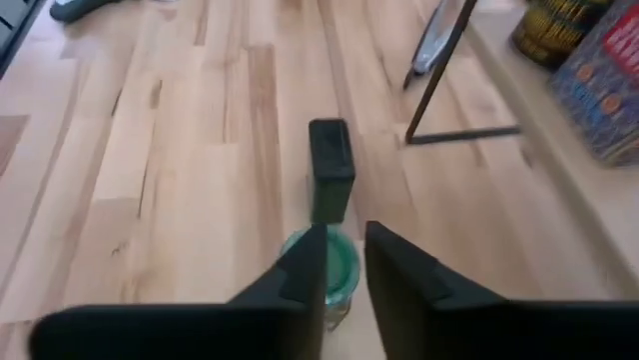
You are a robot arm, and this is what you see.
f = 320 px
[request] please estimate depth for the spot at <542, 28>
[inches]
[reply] 7.5 inches
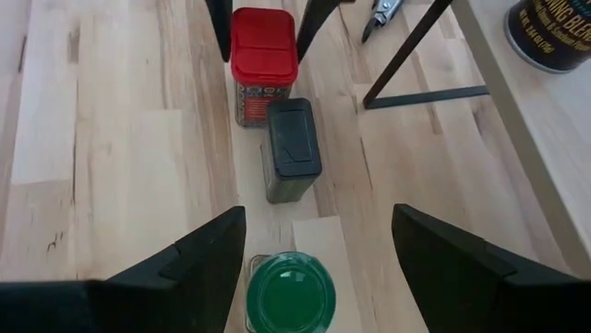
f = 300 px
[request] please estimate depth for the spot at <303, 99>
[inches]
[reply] 8.4 inches
